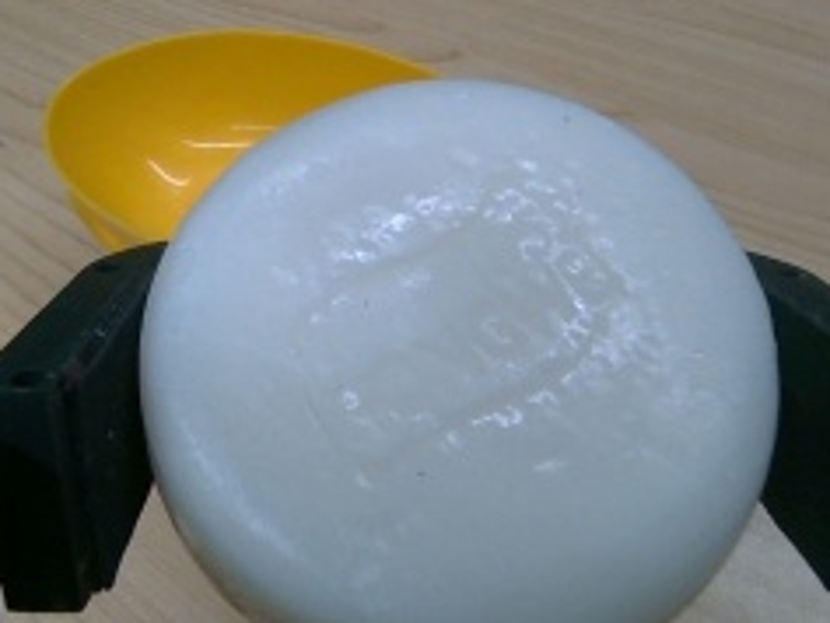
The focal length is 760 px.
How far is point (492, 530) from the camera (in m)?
0.07
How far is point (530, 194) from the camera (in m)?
0.08
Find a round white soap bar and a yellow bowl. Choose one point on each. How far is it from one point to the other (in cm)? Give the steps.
Round white soap bar: pixel (460, 355), depth: about 7.0 cm
Yellow bowl: pixel (155, 117), depth: about 21.2 cm
Gap across the image: about 8.5 cm
Depth gap = 21.2 - 7.0 = 14.2 cm
Total distance = sqrt(gap across the image^2 + depth gap^2) = sqrt(8.5^2 + 14.2^2) = 16.5 cm
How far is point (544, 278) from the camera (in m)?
0.07
